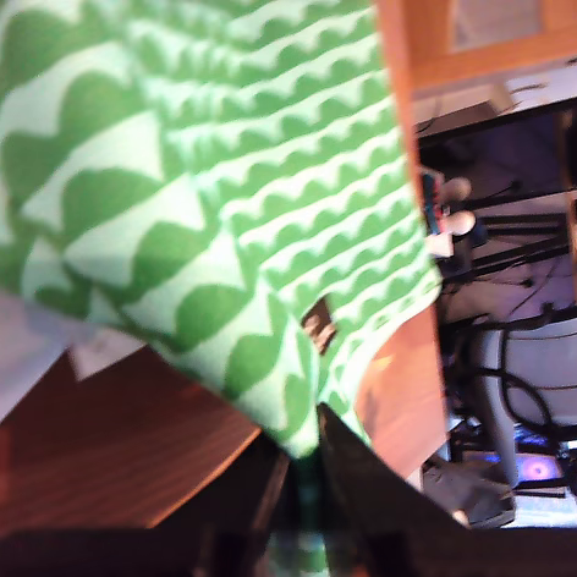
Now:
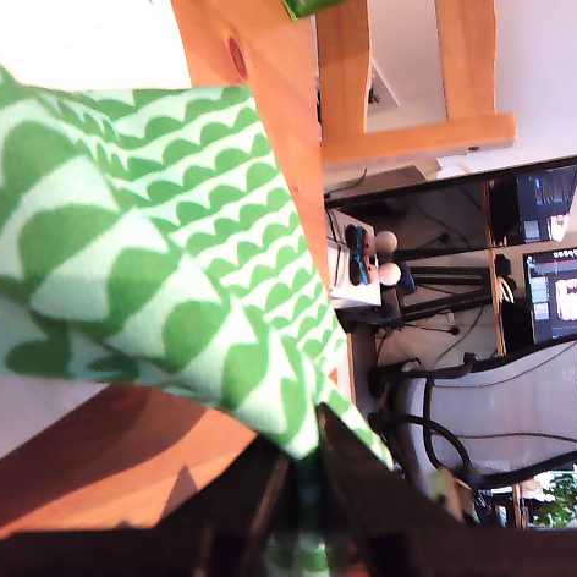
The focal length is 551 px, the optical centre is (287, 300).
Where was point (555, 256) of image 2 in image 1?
out of view
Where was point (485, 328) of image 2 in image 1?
[562, 278]
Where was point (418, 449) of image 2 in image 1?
[494, 402]
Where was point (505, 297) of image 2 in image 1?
out of view
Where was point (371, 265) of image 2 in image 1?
[440, 215]
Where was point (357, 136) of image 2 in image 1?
[443, 57]
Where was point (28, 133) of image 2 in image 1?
moved
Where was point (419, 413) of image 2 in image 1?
[495, 366]
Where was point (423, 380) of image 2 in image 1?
[498, 332]
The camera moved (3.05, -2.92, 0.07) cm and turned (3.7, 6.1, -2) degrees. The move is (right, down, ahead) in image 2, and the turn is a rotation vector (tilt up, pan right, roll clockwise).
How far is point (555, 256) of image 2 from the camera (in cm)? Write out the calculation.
In image 1: out of view, so can't triangulate
Depth ≈ 314.4 cm
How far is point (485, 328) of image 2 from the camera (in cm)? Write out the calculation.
In image 1: (562, 278)
Lens distortion: small
Corrected for the turn = (562, 278) rotated by (-3.7, -6.1, 2) degrees = (492, 322)
Disparity in x = 492 - 485 = 7 px, too small to triangulate
Depth ≈ 326.6 cm
